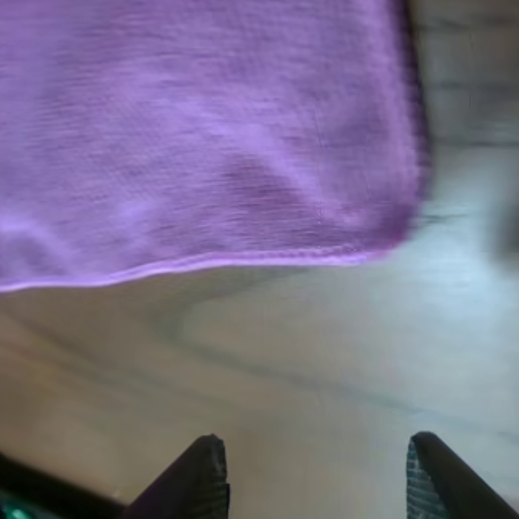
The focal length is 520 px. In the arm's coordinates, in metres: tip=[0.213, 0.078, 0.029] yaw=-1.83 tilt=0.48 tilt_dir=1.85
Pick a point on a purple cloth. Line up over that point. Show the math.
Purple cloth: pixel (74, 140)
Going straight down, the gripper lands at: (384, 325)
Offset right in the image ≈ -0.088 m
Offset up in the image ≈ 0.031 m
Image right, in the arm's axes = (cos(yaw), sin(yaw)) = (cos(-1.83), sin(-1.83)) = (-0.256, -0.967)
Image up, in the arm's axes = (-sin(yaw), cos(yaw)) = (0.967, -0.256)
Move = offset right * image right + offset up * image up = -0.088 * (-0.256, -0.967) + 0.031 * (0.967, -0.256) = (0.053, 0.077) m
New position = tip + move = (0.213, 0.078) + (0.053, 0.077) = (0.266, 0.155) m
Distance to move = sqrt(0.053^2 + 0.077^2) = 0.093 m
Already lined up (within 0.02 m)? 0.093 >= 0.02, so no
